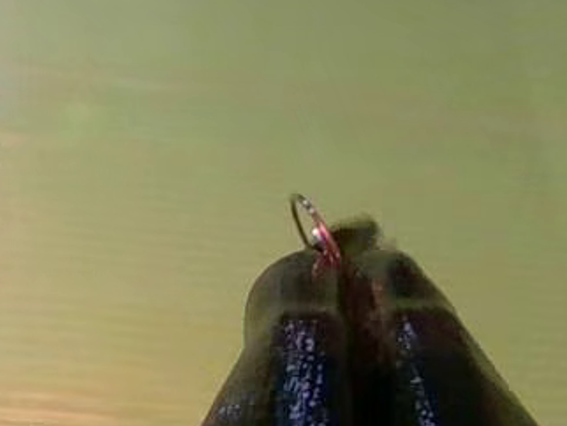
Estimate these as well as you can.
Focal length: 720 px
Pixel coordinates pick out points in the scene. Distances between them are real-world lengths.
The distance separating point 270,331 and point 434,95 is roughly 12.3 cm.
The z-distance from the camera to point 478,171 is 16.6 cm.
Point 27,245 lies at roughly 14.1 cm from the camera.
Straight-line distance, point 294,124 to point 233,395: 10.8 cm.
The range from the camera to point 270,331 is 7.2 cm.
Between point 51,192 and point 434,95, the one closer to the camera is point 51,192.
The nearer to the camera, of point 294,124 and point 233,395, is point 233,395.
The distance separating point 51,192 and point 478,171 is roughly 9.6 cm.
